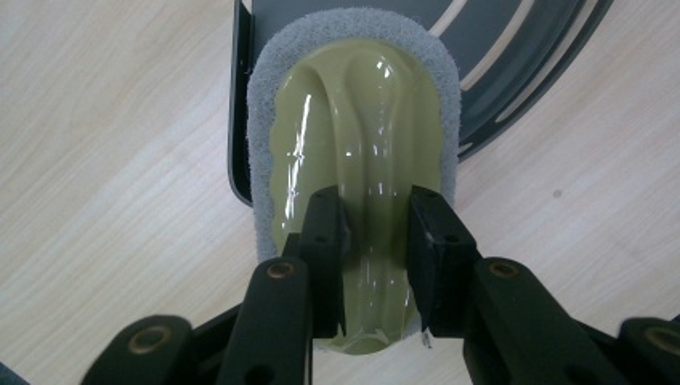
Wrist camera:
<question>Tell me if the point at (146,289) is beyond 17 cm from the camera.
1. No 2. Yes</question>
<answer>2</answer>
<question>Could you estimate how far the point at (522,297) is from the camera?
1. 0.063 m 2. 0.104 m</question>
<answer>1</answer>
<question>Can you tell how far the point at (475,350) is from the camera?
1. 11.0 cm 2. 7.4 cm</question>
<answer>2</answer>
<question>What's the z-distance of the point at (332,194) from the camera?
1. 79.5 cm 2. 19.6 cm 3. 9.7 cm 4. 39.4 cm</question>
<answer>3</answer>
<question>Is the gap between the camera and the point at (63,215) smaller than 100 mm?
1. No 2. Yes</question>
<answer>1</answer>
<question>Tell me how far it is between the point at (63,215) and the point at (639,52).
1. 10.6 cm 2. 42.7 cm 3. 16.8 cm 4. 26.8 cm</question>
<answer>2</answer>
